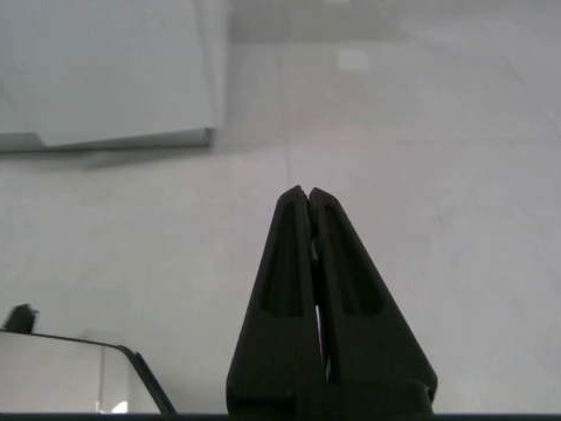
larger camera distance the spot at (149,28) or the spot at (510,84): the spot at (510,84)
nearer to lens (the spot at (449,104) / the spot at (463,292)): the spot at (463,292)
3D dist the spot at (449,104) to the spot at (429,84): 101 mm
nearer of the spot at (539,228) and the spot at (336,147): the spot at (539,228)
